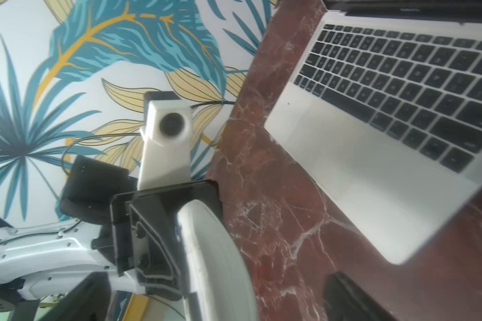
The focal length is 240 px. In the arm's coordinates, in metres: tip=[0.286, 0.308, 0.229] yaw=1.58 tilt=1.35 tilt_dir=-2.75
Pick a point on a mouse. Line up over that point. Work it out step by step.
Mouse: at (215, 269)
Spot straight below the gripper: (455, 317)
Offset right in the picture ≈ -0.018 m
Offset up in the picture ≈ 0.009 m
Picture right, in the arm's axes = (cos(yaw), sin(yaw)) = (cos(1.58), sin(1.58)) = (-0.009, 1.000)
Picture up, in the arm's axes = (-sin(yaw), cos(yaw)) = (-1.000, -0.009)
Move = offset right · picture right + offset up · picture up = -0.018 · (-0.009, 1.000) + 0.009 · (-1.000, -0.009) = (-0.009, -0.018) m
Target = tip + move = (0.286, 0.308) + (-0.009, -0.018) = (0.277, 0.290) m
Distance to move = √((-0.009)² + (-0.018)²) = 0.02012 m
Lined up to begin with (within 0.02 m)? 0.02012 ≥ 0.02, so no
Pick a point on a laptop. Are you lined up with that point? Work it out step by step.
Laptop: at (410, 107)
Spot straight below the gripper: (455, 317)
Offset right in the picture ≈ 0.054 m, ignoring height (the point only appears left of the landing spot because of the viewpoint)
Offset up in the picture ≈ 0.167 m
Picture right, in the arm's axes = (cos(yaw), sin(yaw)) = (cos(1.58), sin(1.58)) = (-0.009, 1.000)
Picture up, in the arm's axes = (-sin(yaw), cos(yaw)) = (-1.000, -0.009)
Move = offset right · picture right + offset up · picture up = 0.054 · (-0.009, 1.000) + 0.167 · (-1.000, -0.009) = (-0.167, 0.052) m
Target = tip + move = (0.286, 0.308) + (-0.167, 0.052) = (0.119, 0.360) m
Distance to move = √((-0.167)² + 0.052²) = 0.175 m
Lined up (within 0.02 m)? 0.175 ≥ 0.02, so no
